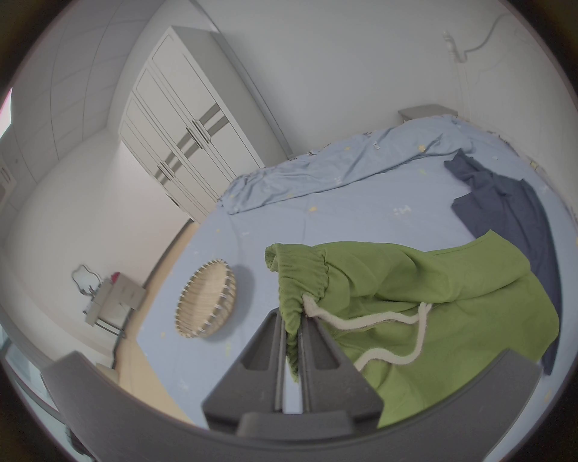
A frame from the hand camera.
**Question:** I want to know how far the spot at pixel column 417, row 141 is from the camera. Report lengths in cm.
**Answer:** 45.5 cm

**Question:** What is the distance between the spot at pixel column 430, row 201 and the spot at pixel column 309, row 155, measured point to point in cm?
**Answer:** 71.3 cm

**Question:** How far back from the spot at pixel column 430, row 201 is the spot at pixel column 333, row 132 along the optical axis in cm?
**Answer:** 96.9 cm

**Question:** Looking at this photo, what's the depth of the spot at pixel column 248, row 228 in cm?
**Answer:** 72.4 cm

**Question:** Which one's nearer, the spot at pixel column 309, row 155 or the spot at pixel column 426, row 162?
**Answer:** The spot at pixel column 426, row 162

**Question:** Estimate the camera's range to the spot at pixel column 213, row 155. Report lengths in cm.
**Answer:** 124.0 cm

